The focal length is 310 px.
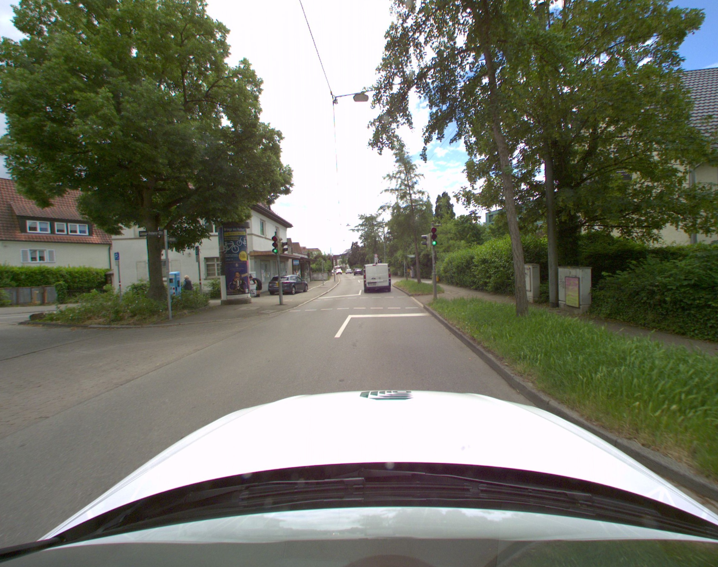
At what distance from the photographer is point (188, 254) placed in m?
23.4

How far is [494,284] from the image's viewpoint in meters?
15.0

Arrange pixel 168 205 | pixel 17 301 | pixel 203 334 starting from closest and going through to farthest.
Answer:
pixel 203 334 → pixel 168 205 → pixel 17 301

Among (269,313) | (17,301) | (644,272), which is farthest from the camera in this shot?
(17,301)

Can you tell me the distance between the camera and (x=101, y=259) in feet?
116

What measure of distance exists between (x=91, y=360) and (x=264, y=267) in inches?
773

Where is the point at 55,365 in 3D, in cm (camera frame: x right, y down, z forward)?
(-574, 153, 652)

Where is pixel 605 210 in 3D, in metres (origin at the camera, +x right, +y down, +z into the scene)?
(6.98, -2.03, 8.29)

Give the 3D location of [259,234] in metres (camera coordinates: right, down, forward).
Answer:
(-7.61, -3.82, 25.00)

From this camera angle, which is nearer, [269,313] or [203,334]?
[203,334]

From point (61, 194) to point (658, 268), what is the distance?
17.5m

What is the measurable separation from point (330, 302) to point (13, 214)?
116 feet

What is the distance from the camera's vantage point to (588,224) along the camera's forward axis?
10685 millimetres

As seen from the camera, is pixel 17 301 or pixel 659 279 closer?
pixel 659 279

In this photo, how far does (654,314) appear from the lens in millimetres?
6630

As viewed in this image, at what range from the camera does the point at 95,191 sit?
43.4 ft

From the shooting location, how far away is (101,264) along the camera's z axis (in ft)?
116

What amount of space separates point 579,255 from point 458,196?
635 centimetres

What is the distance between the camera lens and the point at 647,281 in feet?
21.6

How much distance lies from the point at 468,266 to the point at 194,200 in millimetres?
15006

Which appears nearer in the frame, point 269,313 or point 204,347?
point 204,347

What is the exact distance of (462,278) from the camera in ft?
68.8

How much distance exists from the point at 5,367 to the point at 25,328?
21.3ft
